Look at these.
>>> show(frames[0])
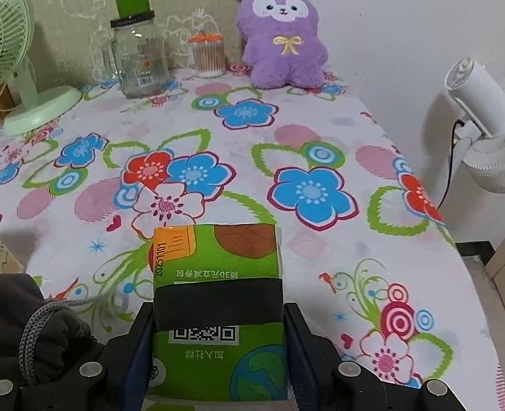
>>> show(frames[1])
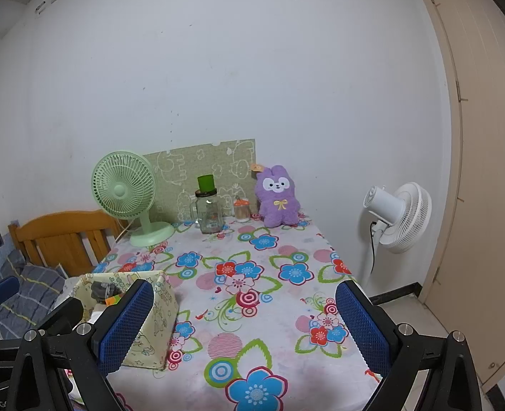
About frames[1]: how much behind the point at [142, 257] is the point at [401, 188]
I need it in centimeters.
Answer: 14.3cm
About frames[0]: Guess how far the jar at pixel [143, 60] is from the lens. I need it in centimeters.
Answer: 41.4cm
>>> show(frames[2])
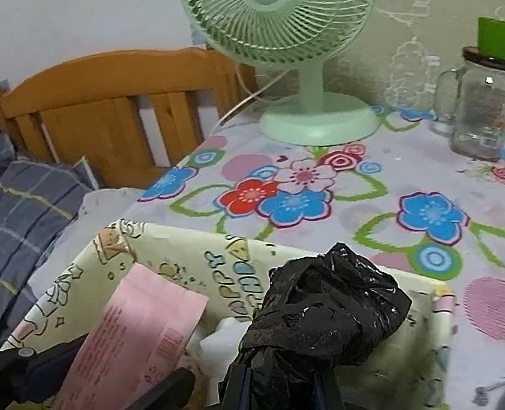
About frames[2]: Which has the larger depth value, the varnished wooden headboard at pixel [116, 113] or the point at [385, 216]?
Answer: the varnished wooden headboard at pixel [116, 113]
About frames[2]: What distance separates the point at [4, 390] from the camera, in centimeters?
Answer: 10.4cm
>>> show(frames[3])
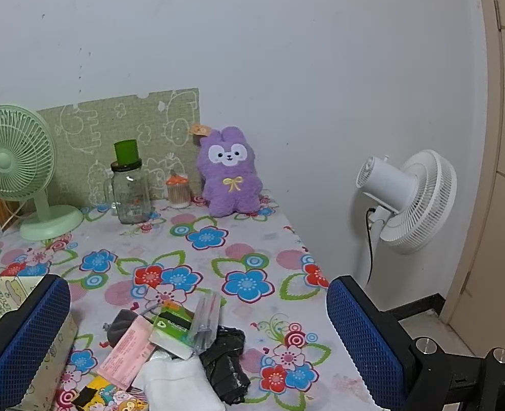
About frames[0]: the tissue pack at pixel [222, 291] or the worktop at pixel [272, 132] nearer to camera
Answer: the tissue pack
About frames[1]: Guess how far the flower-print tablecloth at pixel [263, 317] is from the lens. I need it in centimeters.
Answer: 36.0cm
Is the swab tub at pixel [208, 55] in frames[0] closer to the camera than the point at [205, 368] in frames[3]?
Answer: no
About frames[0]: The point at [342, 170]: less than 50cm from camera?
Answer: yes
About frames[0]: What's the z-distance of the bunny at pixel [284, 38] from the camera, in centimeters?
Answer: 42.0cm
